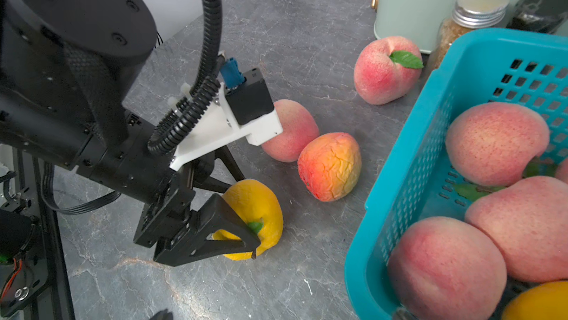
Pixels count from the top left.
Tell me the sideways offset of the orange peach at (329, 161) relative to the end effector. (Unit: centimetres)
5 centimetres right
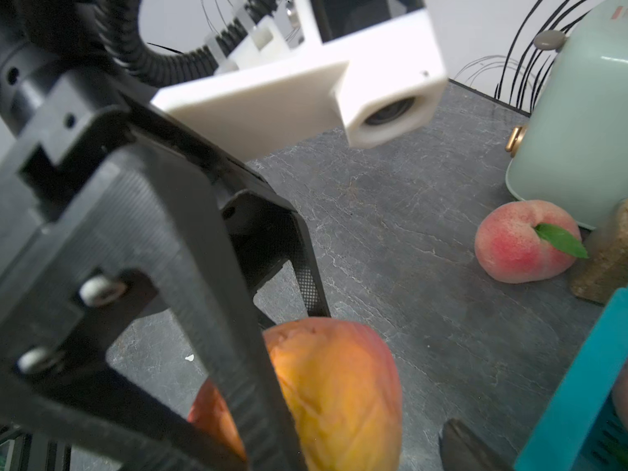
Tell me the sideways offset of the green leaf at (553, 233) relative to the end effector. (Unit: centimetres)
20 centimetres right
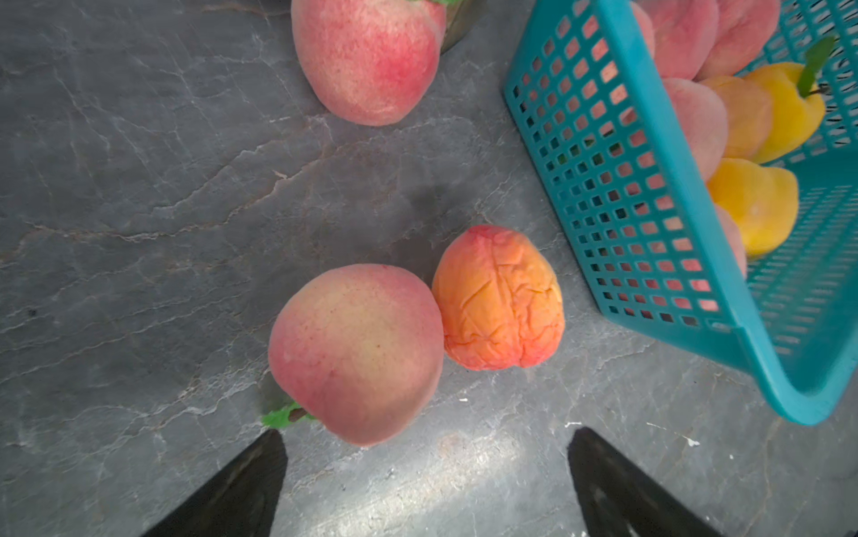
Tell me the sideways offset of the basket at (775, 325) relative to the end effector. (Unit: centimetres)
21 centimetres right
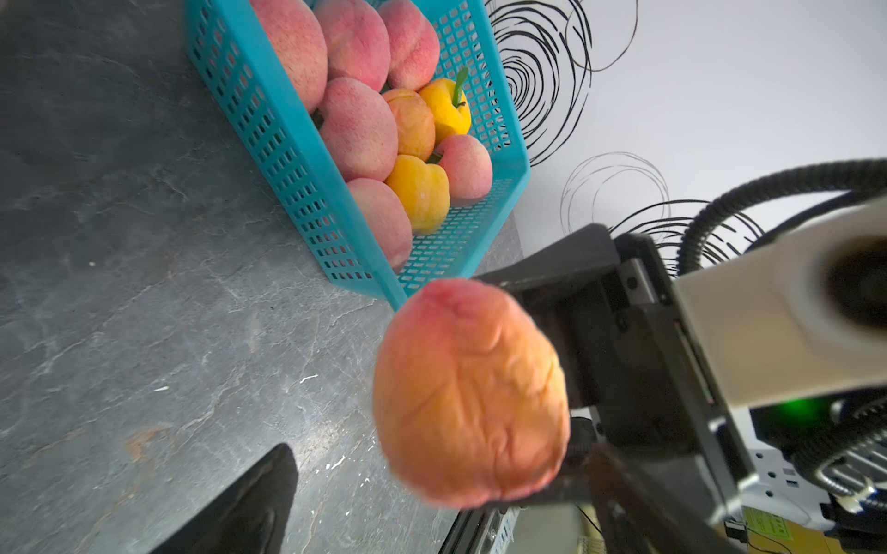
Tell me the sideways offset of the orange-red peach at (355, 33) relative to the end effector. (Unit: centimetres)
7 centimetres left
